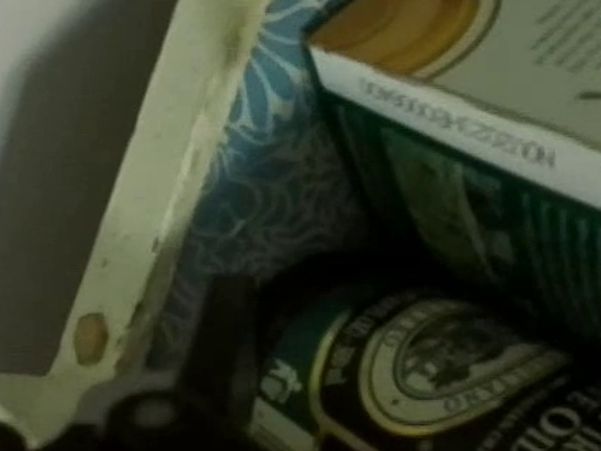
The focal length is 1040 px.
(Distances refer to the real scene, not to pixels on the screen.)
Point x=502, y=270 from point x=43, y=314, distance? 17.0 cm
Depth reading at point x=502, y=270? 20.1 cm
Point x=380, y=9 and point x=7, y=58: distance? 12.0 cm
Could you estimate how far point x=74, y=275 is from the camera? 32.5 cm
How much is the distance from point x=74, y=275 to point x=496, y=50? 17.8 cm
